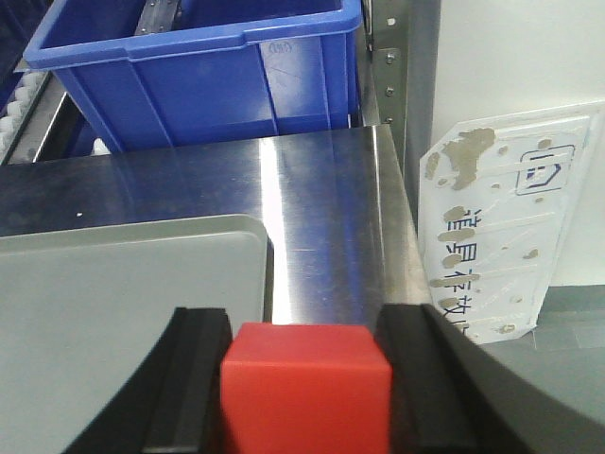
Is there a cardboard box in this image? No
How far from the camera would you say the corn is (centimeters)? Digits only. Corn not found
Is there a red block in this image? Yes
